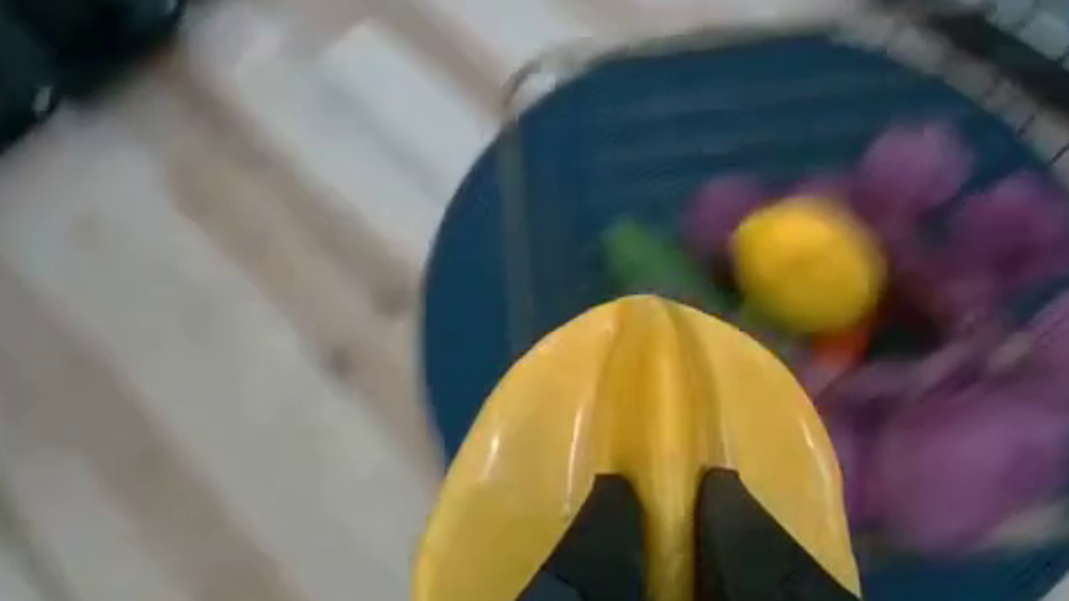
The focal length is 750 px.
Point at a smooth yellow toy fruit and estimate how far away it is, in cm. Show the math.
Pixel: (809, 259)
Edge pixels: (780, 203), (838, 331)
Size in the image = √((838 − 780)² + (331 − 203)²) = 141 px
True size ≈ 6.4 cm
Distance from the camera = focal length × true size ÷ size in the image = 750 × 6.4 ÷ 141 = 34.0 cm
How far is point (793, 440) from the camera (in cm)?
11.4
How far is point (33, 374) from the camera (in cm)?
44.5
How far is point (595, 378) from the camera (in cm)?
11.6
